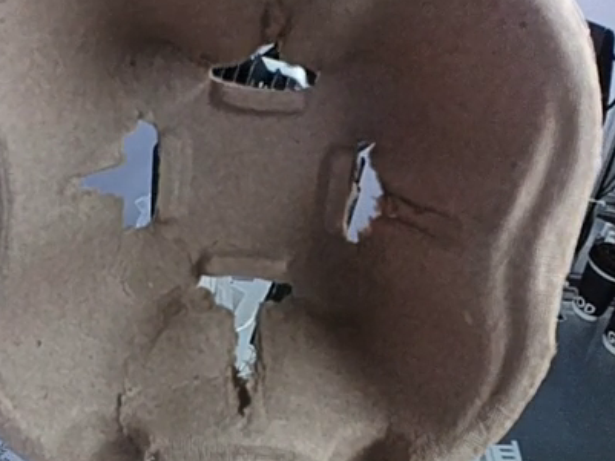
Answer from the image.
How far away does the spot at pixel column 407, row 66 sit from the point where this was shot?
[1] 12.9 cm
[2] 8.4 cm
[2] 8.4 cm
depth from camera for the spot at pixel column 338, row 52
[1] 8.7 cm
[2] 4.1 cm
[1] 8.7 cm
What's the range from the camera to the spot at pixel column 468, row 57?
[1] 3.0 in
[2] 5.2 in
[1] 3.0 in
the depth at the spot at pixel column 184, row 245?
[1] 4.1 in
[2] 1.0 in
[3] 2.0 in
[1] 4.1 in
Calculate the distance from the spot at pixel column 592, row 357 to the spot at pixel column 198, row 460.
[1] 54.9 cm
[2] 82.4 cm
[2] 82.4 cm
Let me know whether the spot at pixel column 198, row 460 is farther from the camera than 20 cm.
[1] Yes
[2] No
[2] No
